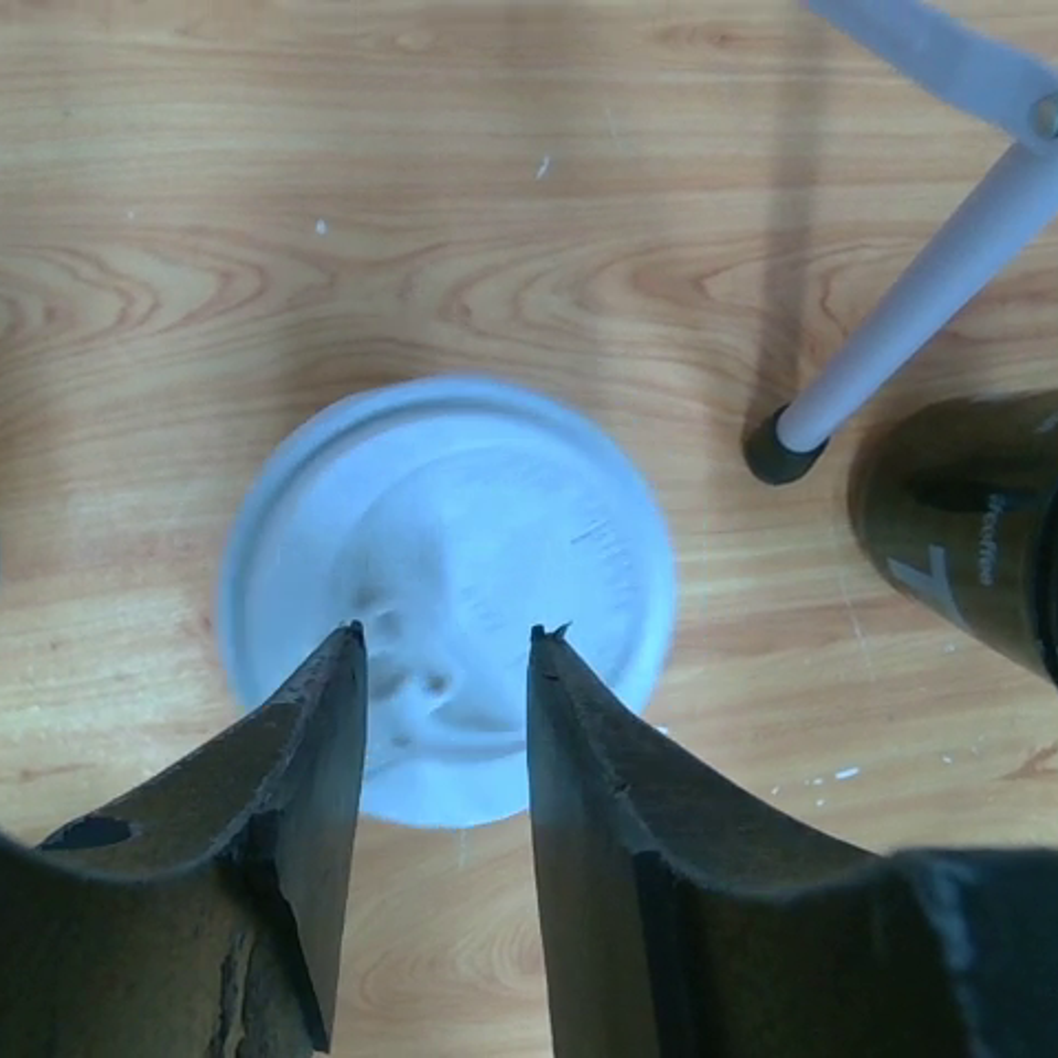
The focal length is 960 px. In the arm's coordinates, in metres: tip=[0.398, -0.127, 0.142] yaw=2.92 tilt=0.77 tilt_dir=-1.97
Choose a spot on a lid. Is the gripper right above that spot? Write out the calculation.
Lid: at (452, 552)
Going straight down, the gripper lands at: (425, 617)
Gap right in the picture ~ 0.006 m
Gap up in the picture ~ 0.012 m
Picture right, in the arm's axes = (cos(yaw), sin(yaw)) = (cos(2.92), sin(2.92)) = (-0.976, 0.220)
Picture up, in the arm's axes = (-sin(yaw), cos(yaw)) = (-0.220, -0.976)
Move = gap right * picture right + gap up * picture up = 0.006 * (-0.976, 0.220) + 0.012 * (-0.220, -0.976) = (-0.008, -0.010) m
Target = tip + move = (0.398, -0.127) + (-0.008, -0.010) = (0.390, -0.137) m
Length of the move = sqrt((-0.008)**2 + (-0.010)**2) = 0.013 m
Lined up (within 0.02 m)? 0.013 < 0.02, so yes
